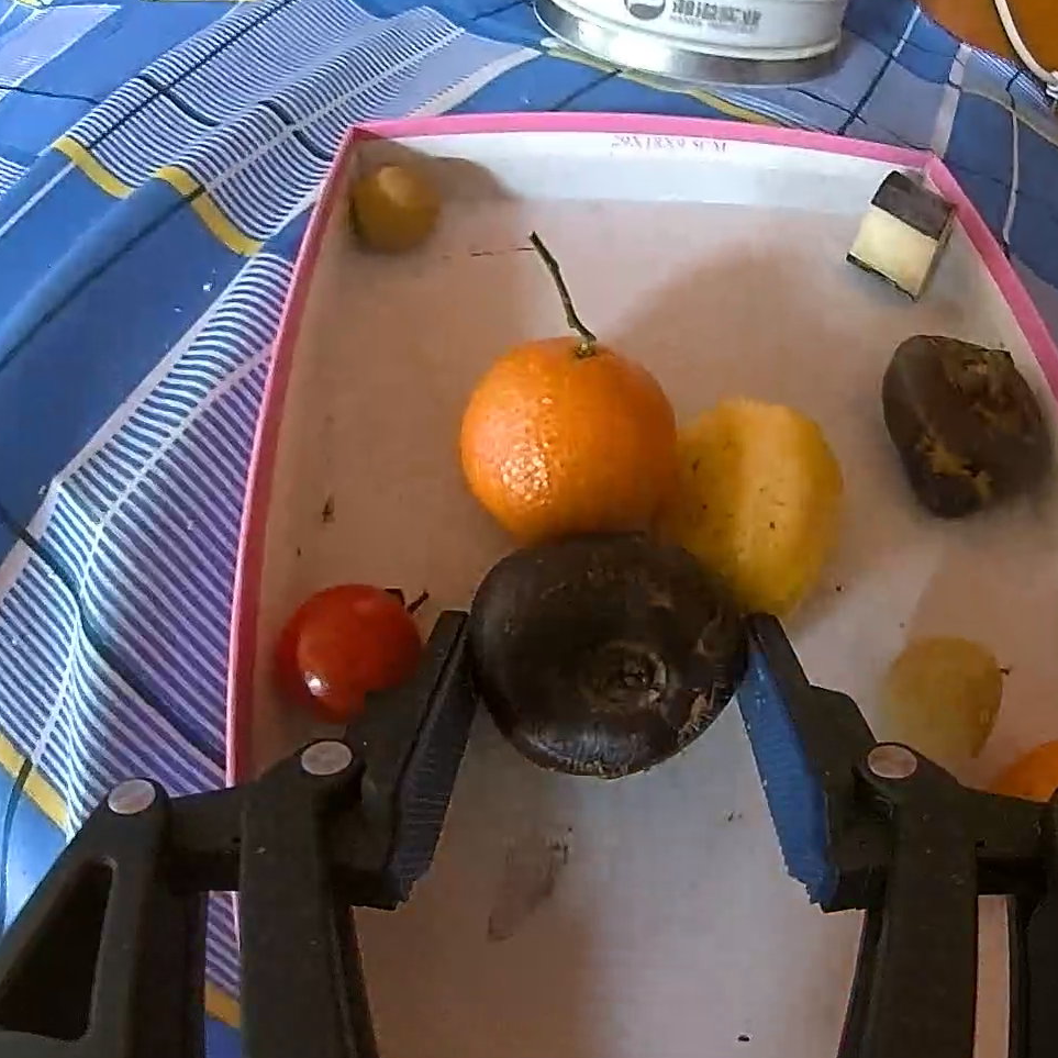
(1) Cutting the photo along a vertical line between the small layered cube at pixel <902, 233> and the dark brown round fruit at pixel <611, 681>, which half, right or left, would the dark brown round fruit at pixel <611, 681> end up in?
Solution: left
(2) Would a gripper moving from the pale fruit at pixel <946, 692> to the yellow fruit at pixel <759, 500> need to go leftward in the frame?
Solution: yes
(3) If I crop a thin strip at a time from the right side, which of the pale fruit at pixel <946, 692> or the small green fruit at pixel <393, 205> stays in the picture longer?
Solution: the small green fruit
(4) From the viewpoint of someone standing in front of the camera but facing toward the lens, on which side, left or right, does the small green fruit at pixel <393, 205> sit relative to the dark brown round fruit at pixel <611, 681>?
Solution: right
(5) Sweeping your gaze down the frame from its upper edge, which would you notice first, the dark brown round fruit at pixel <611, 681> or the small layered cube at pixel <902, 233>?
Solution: the small layered cube
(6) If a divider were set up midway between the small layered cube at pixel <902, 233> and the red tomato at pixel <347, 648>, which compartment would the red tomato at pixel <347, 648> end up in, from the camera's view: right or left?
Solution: left
